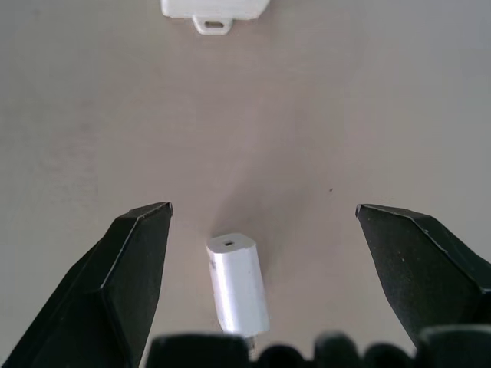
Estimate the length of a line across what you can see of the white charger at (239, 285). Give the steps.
True size ≈ 2.9 cm
Edges: (213, 290), (263, 282)
Apparent size = sqrt((263 - 213)^2 + (290 - 282)^2) = 51 px
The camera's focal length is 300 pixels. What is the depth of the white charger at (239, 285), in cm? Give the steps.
Distance = focal length * true size / apparent size = 300 * 2.9 / 51 = 17.1 cm
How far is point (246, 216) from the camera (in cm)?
19.8
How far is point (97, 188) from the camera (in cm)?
16.7
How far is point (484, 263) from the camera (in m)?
0.063
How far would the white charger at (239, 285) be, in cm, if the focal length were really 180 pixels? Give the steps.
Distance = focal length * true size / apparent size = 180 * 2.9 / 51 = 10.2 cm
